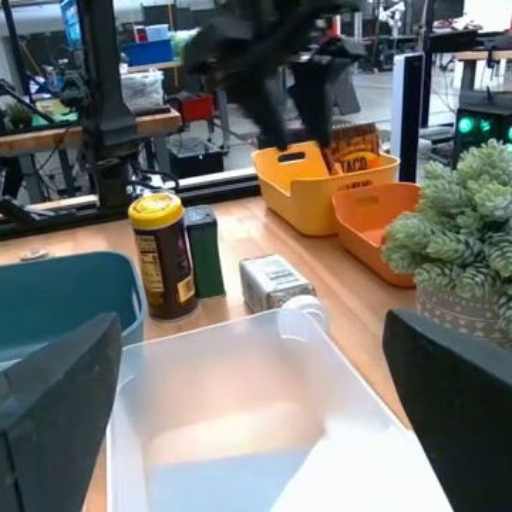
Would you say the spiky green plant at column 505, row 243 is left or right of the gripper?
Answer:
right
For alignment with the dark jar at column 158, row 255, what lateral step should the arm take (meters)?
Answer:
0.06m to the left
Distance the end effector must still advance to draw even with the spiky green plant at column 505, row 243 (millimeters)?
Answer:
167mm
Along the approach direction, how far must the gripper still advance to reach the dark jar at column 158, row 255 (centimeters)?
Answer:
29cm
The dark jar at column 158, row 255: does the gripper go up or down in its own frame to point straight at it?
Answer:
down
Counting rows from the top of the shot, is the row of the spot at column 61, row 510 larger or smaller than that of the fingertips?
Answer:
larger
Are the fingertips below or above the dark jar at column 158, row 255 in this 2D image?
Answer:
below
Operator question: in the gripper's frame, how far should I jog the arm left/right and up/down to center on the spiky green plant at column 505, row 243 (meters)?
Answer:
0.17m to the right; 0.03m down
